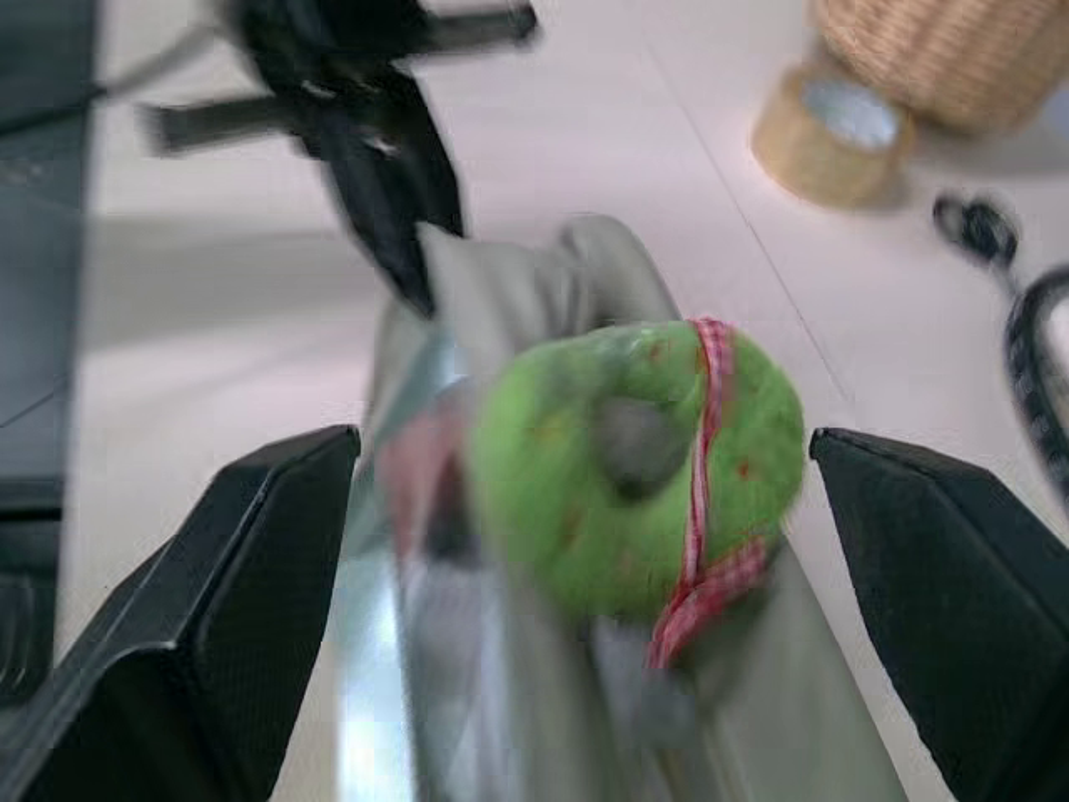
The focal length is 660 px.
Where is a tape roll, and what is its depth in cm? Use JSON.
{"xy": [832, 142], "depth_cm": 42.9}
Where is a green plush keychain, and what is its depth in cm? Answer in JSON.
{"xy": [603, 542], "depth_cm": 11.5}
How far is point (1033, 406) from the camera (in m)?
0.37
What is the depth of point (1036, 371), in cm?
38.4
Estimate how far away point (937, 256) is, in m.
0.44
